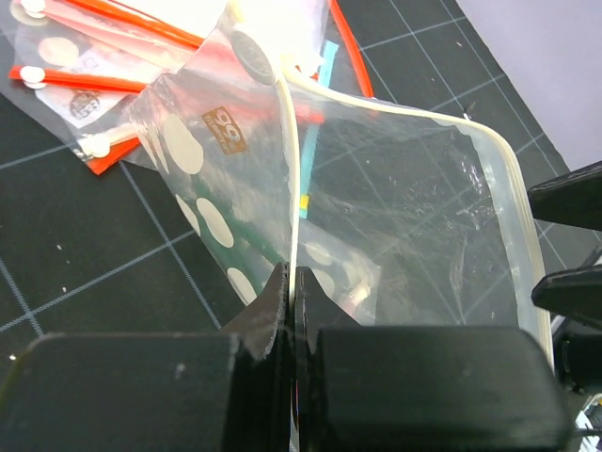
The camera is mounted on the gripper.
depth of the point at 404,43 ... 0.49m
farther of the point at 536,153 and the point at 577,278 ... The point at 536,153
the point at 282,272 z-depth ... 0.13m
